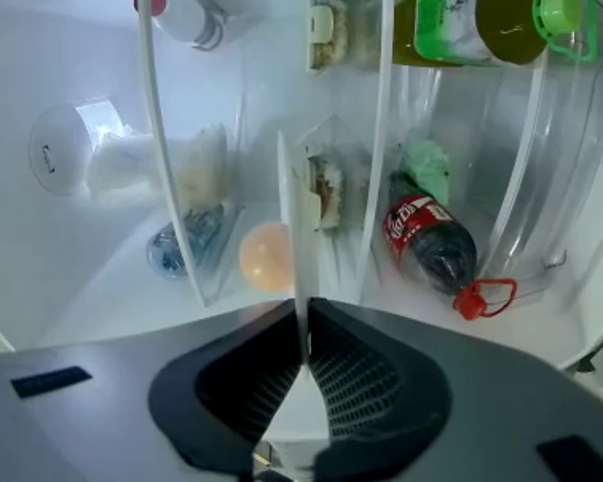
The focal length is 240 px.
| camera-to-cola bottle at x=437, y=241 distance | 28.0 centimetres |
| proximity winner pixel x=260, y=198 vs pixel x=155, y=206 | pixel x=155, y=206 |
| deeper object, pixel x=369, y=237 vs pixel x=326, y=201 | pixel x=326, y=201 |
| pixel x=447, y=166 distance from lens | 32.4 centimetres |
